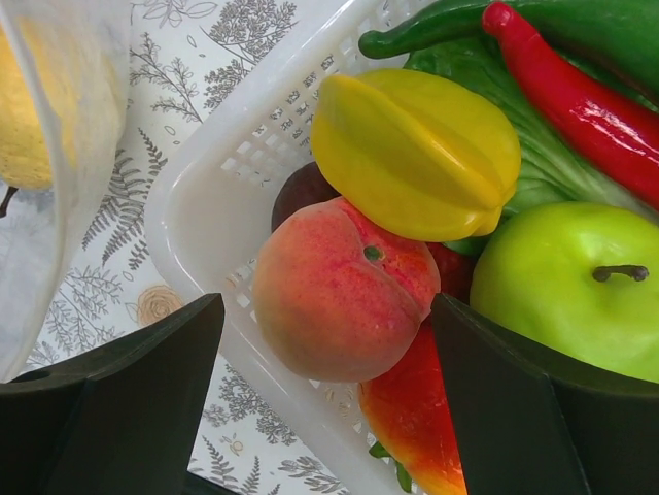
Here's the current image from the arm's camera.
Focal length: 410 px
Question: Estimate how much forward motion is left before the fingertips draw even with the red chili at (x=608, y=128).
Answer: About 0.044 metres

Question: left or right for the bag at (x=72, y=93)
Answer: Left

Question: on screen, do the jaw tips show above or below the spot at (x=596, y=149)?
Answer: Below

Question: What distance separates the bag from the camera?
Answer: About 0.202 metres

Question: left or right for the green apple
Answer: Right

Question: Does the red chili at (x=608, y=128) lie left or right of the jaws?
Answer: Right

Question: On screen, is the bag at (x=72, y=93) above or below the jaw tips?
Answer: Above

